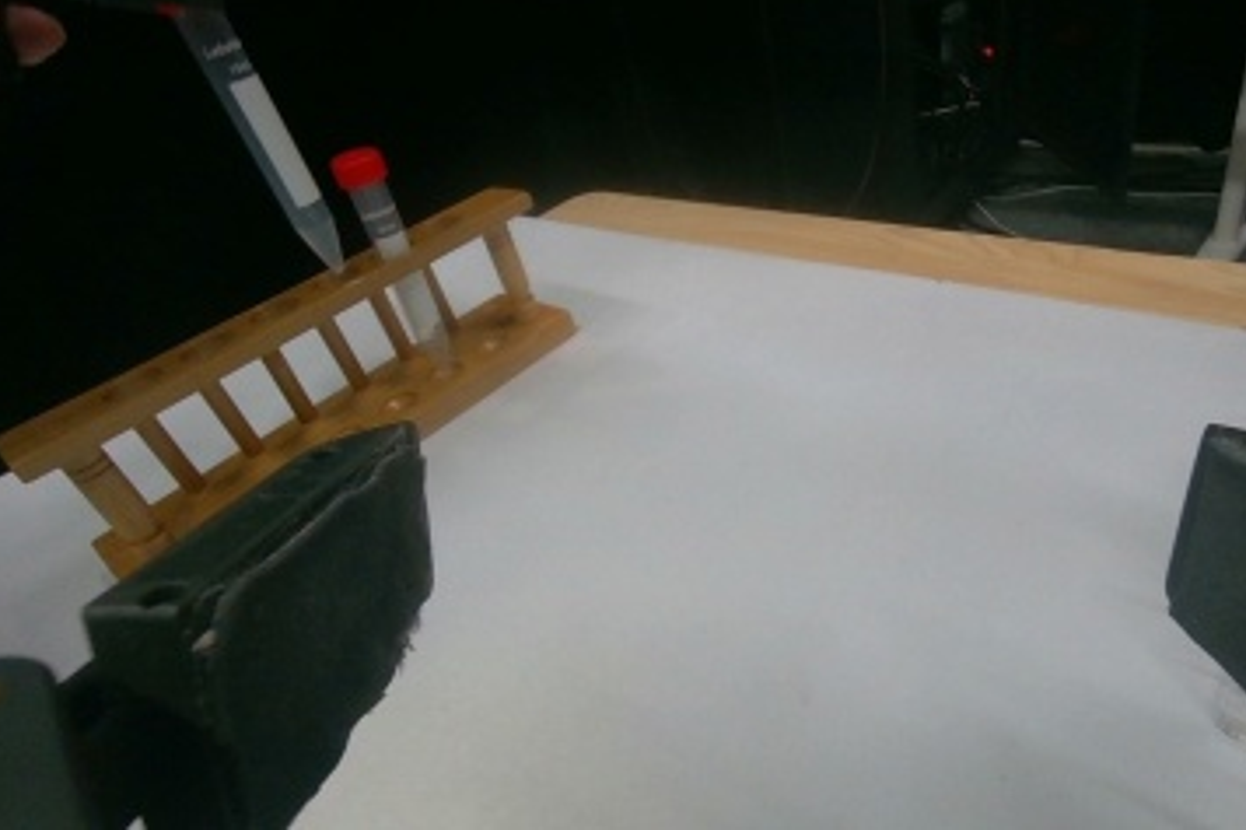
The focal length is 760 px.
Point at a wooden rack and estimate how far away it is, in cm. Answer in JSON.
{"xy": [512, 330], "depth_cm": 42.8}
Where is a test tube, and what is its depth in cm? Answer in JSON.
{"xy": [358, 166], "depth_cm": 32.8}
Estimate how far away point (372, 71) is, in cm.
117.6
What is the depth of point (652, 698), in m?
0.237
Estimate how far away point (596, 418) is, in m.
0.368
